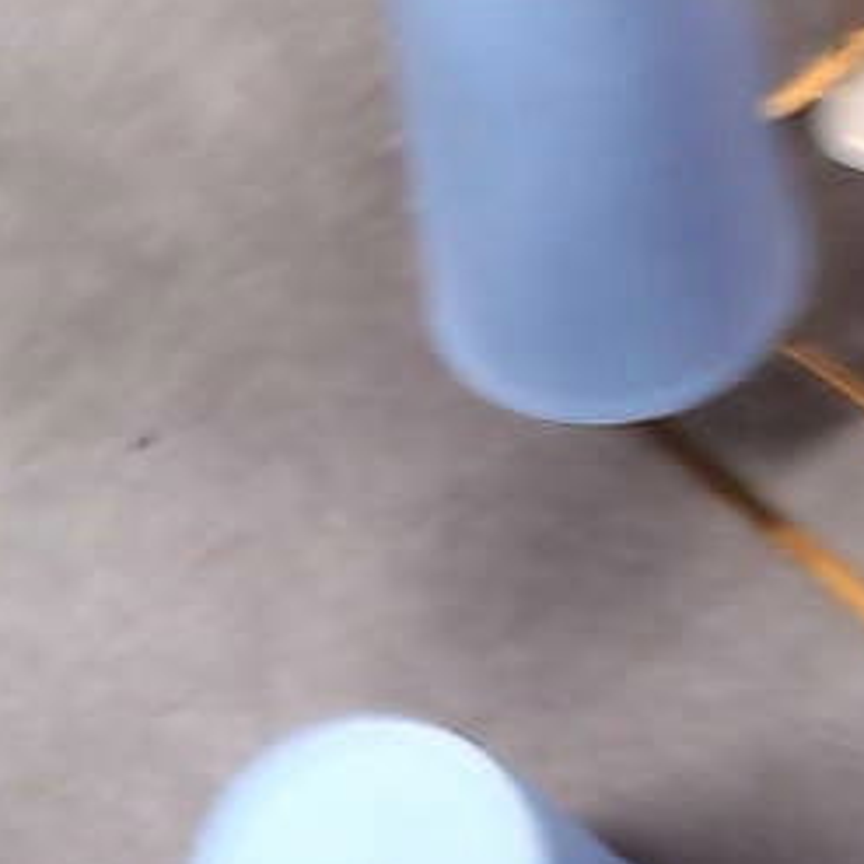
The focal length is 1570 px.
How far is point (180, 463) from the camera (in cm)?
41.2
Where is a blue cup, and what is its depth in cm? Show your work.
Pixel: (617, 250)
Endpoints: (407, 123), (768, 77)
Apparent span = sqrt((768 - 407)^2 + (123 - 77)^2) = 364 px
Real span ≈ 6.7 cm
Depth = focal length * real span / apparent span = 1570 * 6.7 / 364 = 28.9 cm
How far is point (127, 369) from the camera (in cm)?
43.0
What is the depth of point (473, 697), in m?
0.363
